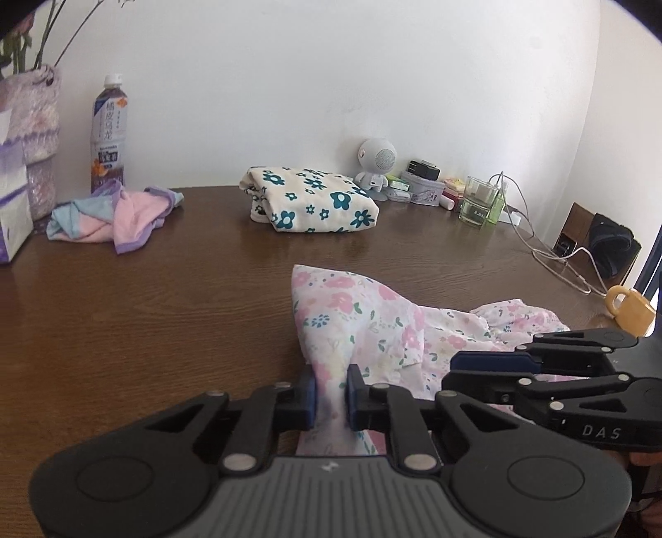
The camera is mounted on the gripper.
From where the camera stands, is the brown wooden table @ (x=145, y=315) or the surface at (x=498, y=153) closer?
The brown wooden table @ (x=145, y=315).
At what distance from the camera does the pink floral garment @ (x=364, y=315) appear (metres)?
0.179 m.
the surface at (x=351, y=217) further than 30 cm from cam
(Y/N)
Y.
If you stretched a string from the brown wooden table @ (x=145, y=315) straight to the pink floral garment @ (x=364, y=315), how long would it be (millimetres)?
173 mm.
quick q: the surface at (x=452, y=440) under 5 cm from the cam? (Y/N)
N.
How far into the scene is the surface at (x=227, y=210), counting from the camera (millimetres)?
426 mm.
